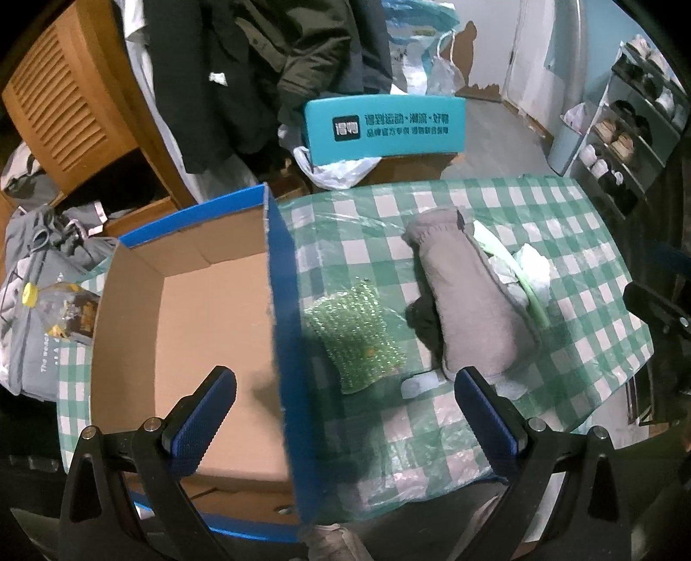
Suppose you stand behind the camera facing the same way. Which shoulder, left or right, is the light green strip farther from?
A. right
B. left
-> B
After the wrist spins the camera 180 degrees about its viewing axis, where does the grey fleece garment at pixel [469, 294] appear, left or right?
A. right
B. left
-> B
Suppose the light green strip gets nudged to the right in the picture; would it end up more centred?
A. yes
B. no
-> B
